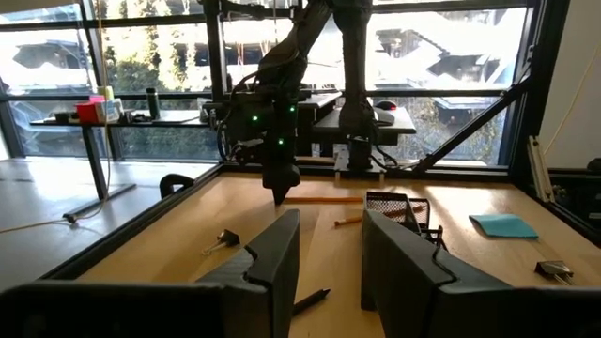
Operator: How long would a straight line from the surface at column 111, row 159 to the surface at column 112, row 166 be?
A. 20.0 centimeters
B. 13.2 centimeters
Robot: B
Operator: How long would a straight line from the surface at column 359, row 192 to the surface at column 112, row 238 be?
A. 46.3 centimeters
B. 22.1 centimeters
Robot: A
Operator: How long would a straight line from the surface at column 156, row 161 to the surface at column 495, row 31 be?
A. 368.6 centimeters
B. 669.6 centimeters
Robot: A
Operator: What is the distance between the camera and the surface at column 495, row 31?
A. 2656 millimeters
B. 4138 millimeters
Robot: A
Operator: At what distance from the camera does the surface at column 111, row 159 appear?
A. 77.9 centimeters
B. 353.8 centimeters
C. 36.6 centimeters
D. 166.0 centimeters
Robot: B
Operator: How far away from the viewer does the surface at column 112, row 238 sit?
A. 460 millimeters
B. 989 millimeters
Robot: A
